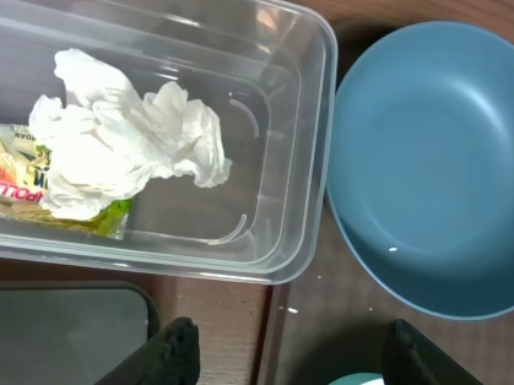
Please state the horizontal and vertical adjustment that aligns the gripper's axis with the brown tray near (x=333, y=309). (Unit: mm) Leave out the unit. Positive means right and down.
[32, 122]
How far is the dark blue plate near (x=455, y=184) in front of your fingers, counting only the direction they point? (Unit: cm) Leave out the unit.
21.9
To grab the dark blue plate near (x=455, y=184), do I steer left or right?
right
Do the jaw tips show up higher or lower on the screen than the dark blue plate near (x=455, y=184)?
lower
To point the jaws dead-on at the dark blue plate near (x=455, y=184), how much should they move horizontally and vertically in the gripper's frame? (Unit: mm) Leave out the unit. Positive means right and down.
[133, 56]
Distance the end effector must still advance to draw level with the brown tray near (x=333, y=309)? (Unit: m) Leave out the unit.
0.149
